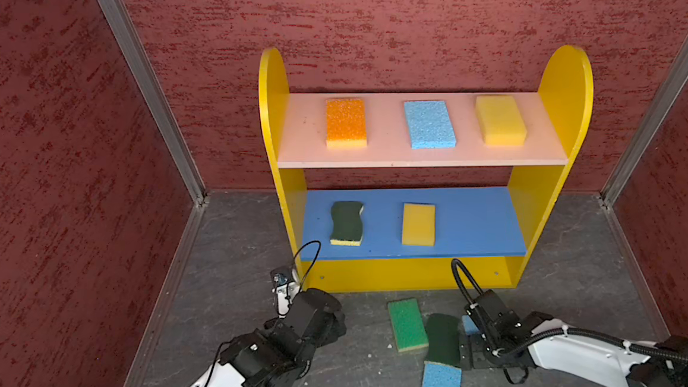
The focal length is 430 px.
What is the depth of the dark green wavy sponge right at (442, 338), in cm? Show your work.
Edges: (442, 314), (442, 362)
Physical span ≈ 11.2 cm
Apparent span = 362 - 314 = 48 px
Distance from the camera = focal length × physical span / apparent span = 430 × 11.2 / 48 = 100.3 cm
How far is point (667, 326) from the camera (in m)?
1.032
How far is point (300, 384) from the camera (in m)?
0.891
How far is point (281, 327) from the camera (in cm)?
59.9
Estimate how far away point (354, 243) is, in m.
0.929
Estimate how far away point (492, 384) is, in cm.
89.4
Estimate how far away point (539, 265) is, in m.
1.092
